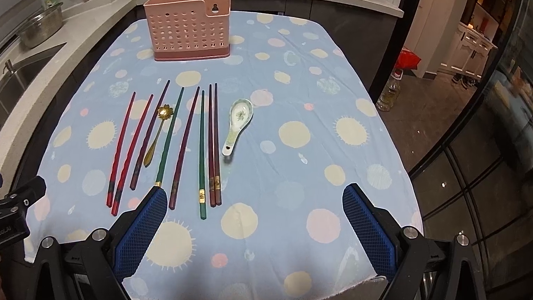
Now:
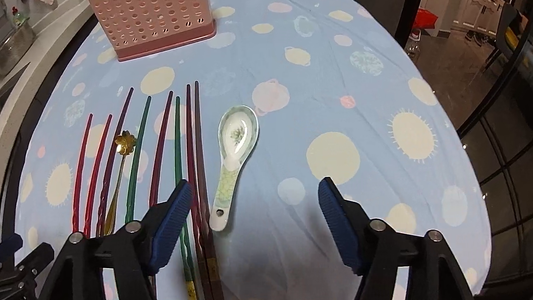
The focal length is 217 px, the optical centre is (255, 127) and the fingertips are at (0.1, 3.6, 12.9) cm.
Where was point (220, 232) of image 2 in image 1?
[227, 158]
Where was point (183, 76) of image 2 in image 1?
[207, 78]
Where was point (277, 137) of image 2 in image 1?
[263, 119]
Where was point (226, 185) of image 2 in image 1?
[232, 137]
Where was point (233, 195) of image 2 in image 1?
[234, 145]
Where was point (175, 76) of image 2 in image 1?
[201, 77]
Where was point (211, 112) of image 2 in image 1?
[224, 101]
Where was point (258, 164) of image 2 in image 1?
[250, 131]
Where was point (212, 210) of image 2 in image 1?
[223, 148]
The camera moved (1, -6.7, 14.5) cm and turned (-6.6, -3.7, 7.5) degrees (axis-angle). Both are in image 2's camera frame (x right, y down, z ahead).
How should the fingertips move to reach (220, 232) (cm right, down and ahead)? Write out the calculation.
Same point in image 1: (227, 158)
Lens distortion: too large to triangulate
Estimated depth ≈ 16.3 cm
Right of the camera ≈ -2.9 cm
Down from the camera ≈ 8.6 cm
Offset = (right, down, depth) - fingertips = (-2.9, 8.6, 16.3) - (0.1, 3.6, 12.9) = (-3.0, 5.0, 3.4) cm
Between the fingers? no
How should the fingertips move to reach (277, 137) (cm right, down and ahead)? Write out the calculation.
Same point in image 1: (263, 119)
Lens distortion: small
Corrected for the turn = (263, 119) rotated by (6.6, 3.7, -7.5) degrees = (274, 92)
Shift in y = 92 - 137 = -45 px
Pixels from centre = 92 - 127 = -35 px
Depth = (focal length * move down - pixels from centre * move ahead) / shift = (217 * (-6.7) - (-35) * 14.5) / (-45) = (-1453.9 - (-507.5)) / (-45) = -946.4 / (-45) = 21.0 cm
Right of the camera = (x - centre x) * depth / focal length = (277 - 255) * 21.0 / 217 = 2.1 cm
Down from the camera = (y - centre y) * depth / focal length = (137 - 127) * 21.0 / 217 = 1.0 cm
Offset = (right, down, depth) - fingertips = (2.1, 1.0, 21.0) - (0.1, 3.6, 12.9) = (2.0, -2.6, 8.1) cm
Between the fingers? no
